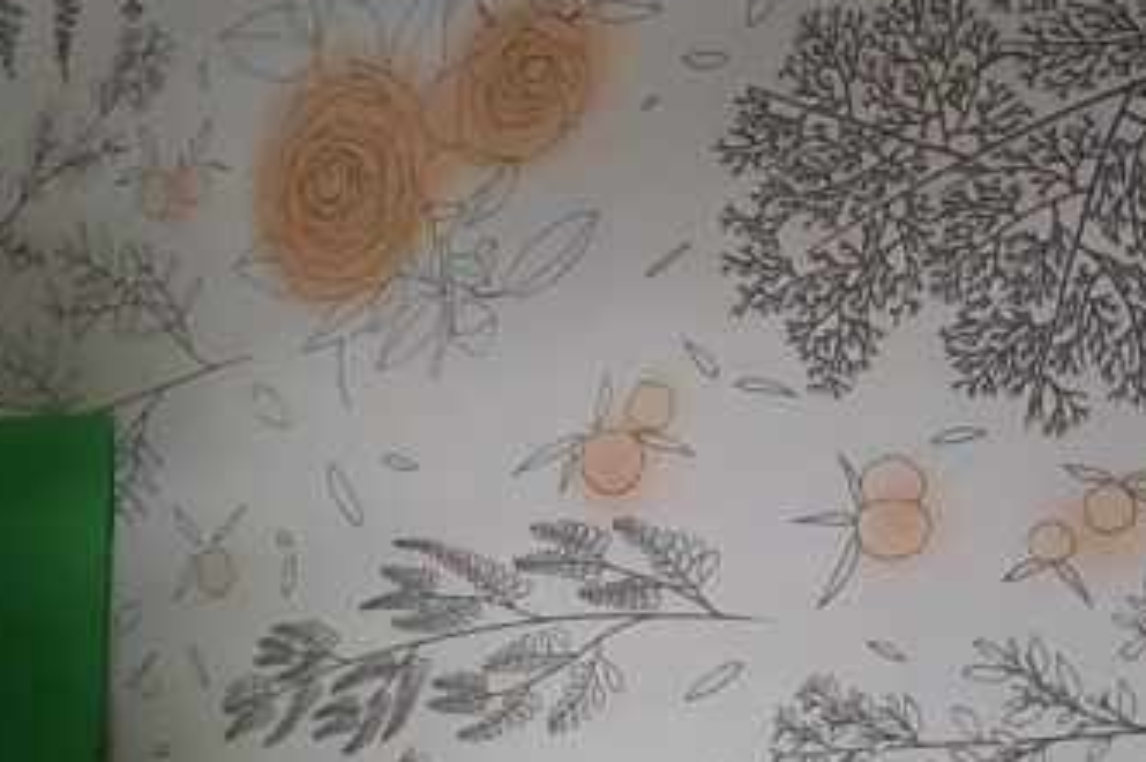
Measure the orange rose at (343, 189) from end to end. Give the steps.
True size ≈ 4.2 cm
Endpoints: (337, 297), (350, 69)
Apparent size = √((350 - 337)² + (297 - 69)²) = 228 px
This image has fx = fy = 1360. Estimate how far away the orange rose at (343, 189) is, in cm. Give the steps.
Depth = focal length · true size / apparent size = 1360 · 4.2 / 228 = 25.1 cm
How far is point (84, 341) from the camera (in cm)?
27.9
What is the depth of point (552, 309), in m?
0.226
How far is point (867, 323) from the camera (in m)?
0.200
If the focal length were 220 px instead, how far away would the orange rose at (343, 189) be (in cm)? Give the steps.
Depth = focal length · true size / apparent size = 220 · 4.2 / 228 = 4.1 cm
